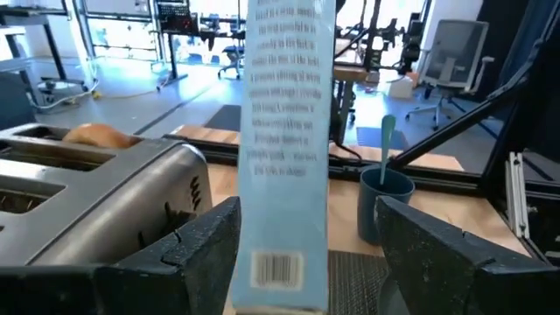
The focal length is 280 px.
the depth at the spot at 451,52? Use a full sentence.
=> From the lens, the spot at 451,52 is about 3.13 metres away.
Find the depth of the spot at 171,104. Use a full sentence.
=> Relative to the camera, the spot at 171,104 sits at a depth of 3.32 metres.
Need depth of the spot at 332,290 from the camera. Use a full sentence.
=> The scene depth at the spot at 332,290 is 0.37 metres.
